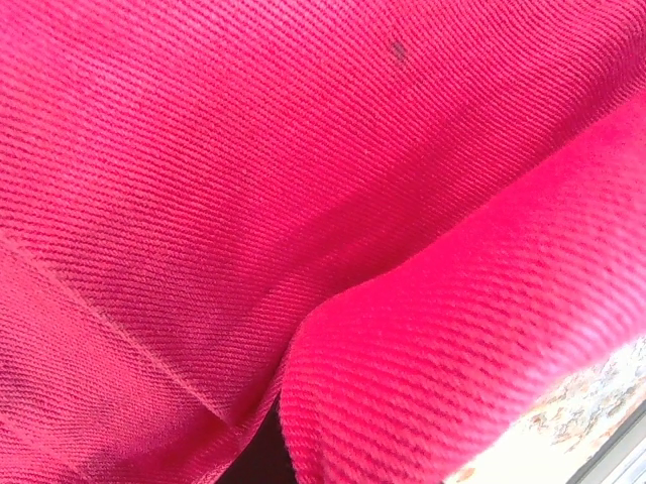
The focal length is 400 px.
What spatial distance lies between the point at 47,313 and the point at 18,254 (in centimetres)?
1.4

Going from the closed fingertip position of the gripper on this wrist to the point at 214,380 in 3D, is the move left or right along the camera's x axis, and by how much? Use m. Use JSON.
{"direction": "left", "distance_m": 0.028}

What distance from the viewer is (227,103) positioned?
0.078m

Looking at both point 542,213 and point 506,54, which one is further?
point 506,54

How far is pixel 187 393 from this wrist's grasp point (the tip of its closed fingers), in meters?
0.035

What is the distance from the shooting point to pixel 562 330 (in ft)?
0.186

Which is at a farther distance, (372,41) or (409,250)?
(409,250)

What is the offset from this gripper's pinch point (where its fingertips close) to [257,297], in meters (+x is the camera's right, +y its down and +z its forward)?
(-0.017, -0.020, 0.002)

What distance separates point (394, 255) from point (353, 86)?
4.7 cm

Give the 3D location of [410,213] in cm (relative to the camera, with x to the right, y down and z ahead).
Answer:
(2.4, -0.9, 10.8)

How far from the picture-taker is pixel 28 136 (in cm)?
6.6

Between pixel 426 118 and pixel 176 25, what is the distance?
60mm

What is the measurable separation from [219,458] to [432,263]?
8.0 cm

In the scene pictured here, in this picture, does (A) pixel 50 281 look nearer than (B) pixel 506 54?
Yes

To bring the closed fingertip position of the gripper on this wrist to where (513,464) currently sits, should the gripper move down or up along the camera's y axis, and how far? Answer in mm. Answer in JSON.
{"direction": "down", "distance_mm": 87}

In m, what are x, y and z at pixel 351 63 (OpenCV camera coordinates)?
(0.006, -0.039, 0.084)

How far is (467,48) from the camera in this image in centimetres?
9.6

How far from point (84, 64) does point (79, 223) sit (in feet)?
0.091

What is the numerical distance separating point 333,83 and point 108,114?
45 millimetres

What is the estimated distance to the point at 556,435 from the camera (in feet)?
0.714

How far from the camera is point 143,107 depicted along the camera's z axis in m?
0.072

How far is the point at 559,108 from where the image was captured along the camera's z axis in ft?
0.366

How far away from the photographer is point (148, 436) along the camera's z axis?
0.100 meters

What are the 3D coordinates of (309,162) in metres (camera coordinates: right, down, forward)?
(-0.003, -0.019, 0.090)

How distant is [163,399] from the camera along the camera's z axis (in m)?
0.095
